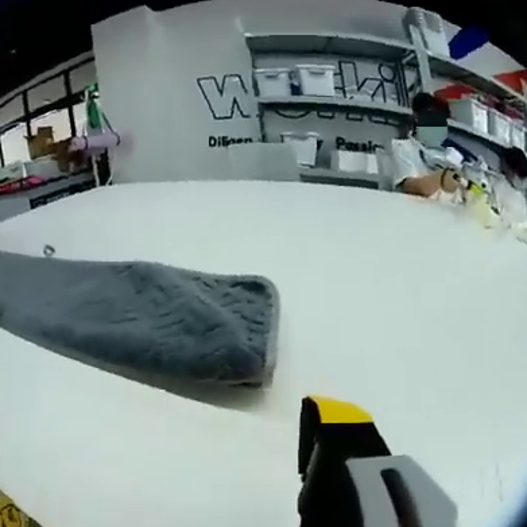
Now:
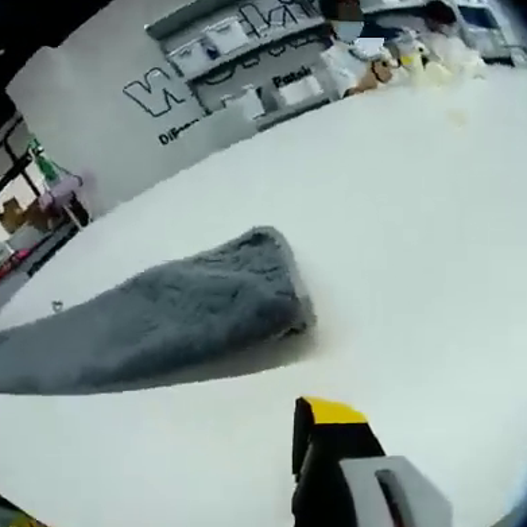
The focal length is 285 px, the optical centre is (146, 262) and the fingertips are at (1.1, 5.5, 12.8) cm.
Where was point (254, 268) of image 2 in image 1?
[240, 312]
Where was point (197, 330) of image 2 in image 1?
[168, 343]
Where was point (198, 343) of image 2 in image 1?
[166, 354]
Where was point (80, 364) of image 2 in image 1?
[49, 318]
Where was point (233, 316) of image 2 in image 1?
[205, 347]
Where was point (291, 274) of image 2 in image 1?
[270, 336]
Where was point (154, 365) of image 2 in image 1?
[117, 353]
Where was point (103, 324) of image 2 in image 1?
[84, 291]
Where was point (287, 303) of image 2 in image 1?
[254, 361]
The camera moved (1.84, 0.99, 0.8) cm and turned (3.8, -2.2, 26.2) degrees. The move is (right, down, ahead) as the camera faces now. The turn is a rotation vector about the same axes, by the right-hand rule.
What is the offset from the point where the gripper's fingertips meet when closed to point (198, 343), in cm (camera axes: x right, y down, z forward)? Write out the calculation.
In image 1: (166, 354)
Lens distortion: small
Corrected for the turn = (166, 354) rotated by (-3.8, 2.2, -26.2) degrees = (221, 354)
Parallax in x = 221 − 198 = 23 px
Pixels from centre = 221 − 146 = 75 px
Depth = (focal length × move right − pixels from centre × move ahead) ÷ parallax = (285 × 1.84 − 75 × 0.8) ÷ 23 = (524.4 − 60) ÷ 23 = 464.4 ÷ 23 = 20.2 cm
Right of the camera ≈ 3.9 cm
Down from the camera ≈ 6.0 cm
Offset = (right, down, depth) − fingertips = (3.9, 6.0, 20.2) − (1.1, 5.5, 12.8) = (2.8, 0.5, 7.4) cm
Would the fingertips close on that exact spot? no
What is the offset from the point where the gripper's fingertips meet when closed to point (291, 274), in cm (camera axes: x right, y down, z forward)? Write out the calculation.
In image 1: (270, 336)
Lens distortion: too large to triangulate
Depth by eye ≈ 18.0 cm
Right of the camera ≈ 10.1 cm
Down from the camera ≈ 0.9 cm
Offset = (right, down, depth) − fingertips = (10.1, 0.9, 18.0) − (1.1, 5.5, 12.8) = (9.0, -4.6, 5.2) cm
Would the fingertips close on that exact spot? no
